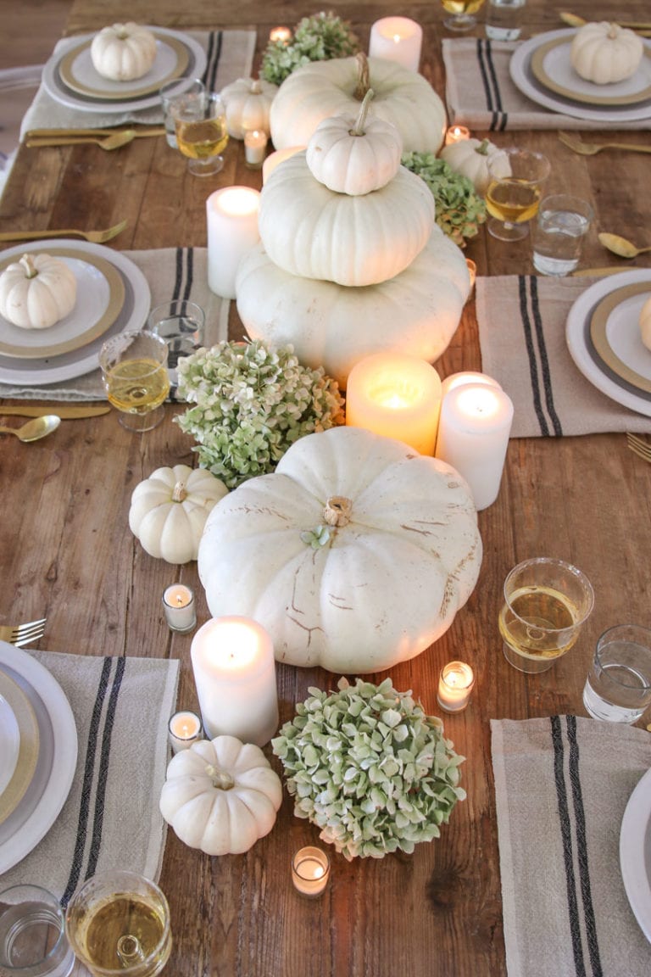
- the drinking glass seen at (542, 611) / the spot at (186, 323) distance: 0.55 m.
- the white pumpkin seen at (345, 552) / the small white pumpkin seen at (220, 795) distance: 0.24 m.
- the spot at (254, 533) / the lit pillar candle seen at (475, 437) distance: 0.25 m.
